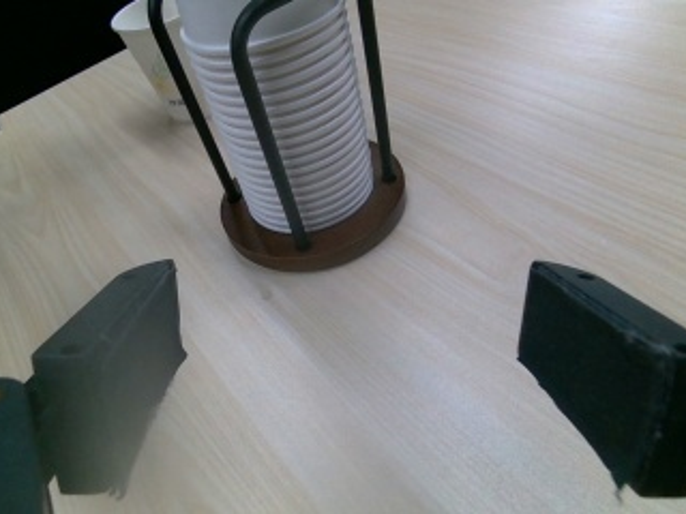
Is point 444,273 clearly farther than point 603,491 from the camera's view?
Yes

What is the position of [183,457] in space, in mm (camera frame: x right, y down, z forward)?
(-66, 83, 187)

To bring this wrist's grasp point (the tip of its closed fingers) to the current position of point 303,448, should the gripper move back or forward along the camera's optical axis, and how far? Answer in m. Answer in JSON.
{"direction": "forward", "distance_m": 0.070}

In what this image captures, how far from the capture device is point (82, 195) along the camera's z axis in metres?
0.32

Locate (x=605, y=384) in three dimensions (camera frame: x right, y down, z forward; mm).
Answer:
(39, 19, 72)

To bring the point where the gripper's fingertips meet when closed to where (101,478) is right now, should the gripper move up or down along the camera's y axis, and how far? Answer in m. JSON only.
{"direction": "down", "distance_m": 0.028}

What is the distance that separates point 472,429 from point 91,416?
147 millimetres

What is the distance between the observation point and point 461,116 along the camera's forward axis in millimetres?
308

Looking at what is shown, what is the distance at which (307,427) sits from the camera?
0.19 meters

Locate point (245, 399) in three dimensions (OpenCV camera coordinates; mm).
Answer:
(-43, 62, 200)

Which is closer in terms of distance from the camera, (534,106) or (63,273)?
(63,273)

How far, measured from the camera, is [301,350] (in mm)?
212

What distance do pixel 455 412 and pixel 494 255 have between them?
8.2 centimetres

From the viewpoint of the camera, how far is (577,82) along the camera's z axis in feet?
1.02

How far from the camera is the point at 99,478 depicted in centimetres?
6.9

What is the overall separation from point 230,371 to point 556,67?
29.1 cm

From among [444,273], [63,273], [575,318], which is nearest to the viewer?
[575,318]

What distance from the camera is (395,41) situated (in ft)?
1.29

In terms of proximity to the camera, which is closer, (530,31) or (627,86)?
(627,86)

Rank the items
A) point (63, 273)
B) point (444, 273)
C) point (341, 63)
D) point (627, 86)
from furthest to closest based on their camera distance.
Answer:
1. point (627, 86)
2. point (63, 273)
3. point (444, 273)
4. point (341, 63)

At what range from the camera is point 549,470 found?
0.17m

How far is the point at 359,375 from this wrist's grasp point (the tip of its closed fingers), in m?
0.10

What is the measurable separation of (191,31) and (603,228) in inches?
8.07

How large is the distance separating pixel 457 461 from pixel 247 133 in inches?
6.13

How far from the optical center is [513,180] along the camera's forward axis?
0.26 meters

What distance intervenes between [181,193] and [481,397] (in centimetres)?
22.3

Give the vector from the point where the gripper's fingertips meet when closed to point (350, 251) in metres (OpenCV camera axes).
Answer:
(0.003, -0.009, 0.124)
